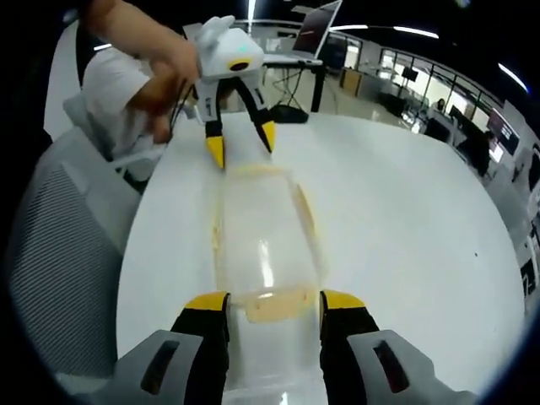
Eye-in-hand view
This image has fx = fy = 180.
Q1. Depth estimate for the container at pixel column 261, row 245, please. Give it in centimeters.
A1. ~19.2 cm.

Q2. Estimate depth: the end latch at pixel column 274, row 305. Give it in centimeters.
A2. ~15.0 cm.

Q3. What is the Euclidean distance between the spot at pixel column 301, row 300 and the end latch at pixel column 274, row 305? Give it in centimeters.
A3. ~2.6 cm.

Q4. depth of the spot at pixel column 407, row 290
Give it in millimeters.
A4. ~155 mm.

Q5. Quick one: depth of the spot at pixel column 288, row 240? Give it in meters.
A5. ~0.197 m.

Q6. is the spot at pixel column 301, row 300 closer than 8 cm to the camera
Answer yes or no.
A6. No.

